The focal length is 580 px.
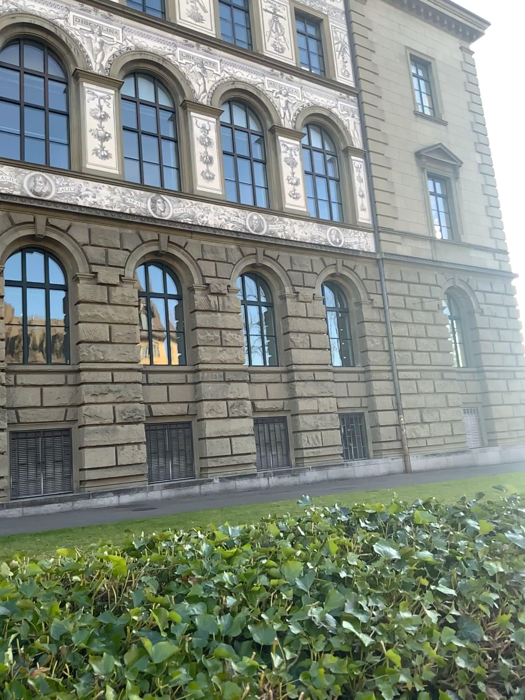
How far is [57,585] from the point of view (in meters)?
1.22

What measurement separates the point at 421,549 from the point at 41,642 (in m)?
1.02

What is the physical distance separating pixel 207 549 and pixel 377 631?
44 cm

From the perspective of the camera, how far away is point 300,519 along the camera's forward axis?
5.59ft

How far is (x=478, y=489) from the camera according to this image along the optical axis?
2.31m

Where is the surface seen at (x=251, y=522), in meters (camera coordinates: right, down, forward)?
(-0.03, 0.50, 1.63)

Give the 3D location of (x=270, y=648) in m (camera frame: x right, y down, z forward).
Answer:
(0.02, 0.58, 1.11)

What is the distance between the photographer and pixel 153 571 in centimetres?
134

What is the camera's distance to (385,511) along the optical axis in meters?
1.84

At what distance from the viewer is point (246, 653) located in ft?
3.58

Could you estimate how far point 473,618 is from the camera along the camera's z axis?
4.65 feet

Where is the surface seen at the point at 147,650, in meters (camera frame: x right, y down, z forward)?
(-0.20, 0.54, 1.01)

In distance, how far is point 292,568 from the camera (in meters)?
1.36

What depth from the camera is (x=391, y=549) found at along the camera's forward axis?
1.55 meters
